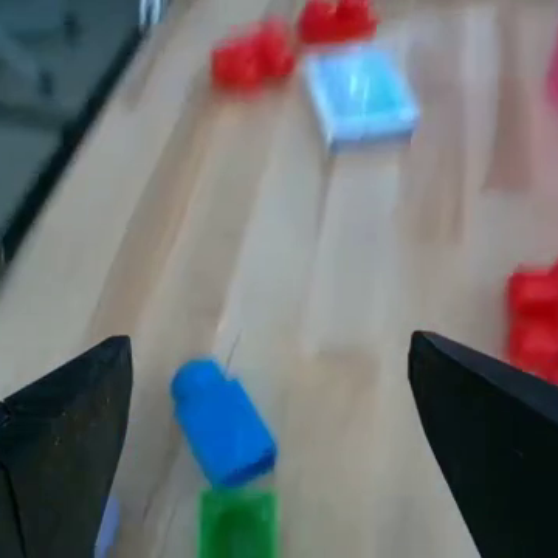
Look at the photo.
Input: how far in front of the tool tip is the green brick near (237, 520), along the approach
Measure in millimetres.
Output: Looks like 57 millimetres.
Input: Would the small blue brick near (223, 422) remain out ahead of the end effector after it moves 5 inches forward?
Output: Nope.
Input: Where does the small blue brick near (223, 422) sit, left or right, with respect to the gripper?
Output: That's left.
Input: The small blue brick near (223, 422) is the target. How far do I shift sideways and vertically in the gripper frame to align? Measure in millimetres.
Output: It's 15 millimetres to the left and 82 millimetres down.
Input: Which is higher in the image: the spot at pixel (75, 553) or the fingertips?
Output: In the image, the fingertips appear higher than the spot at pixel (75, 553).
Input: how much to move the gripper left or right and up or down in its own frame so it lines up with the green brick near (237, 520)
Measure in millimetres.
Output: Aligning the claw with the green brick near (237, 520) in the tool frame takes 9 millimetres to the left and 104 millimetres down.
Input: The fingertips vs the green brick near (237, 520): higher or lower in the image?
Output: The fingertips are higher in the image.
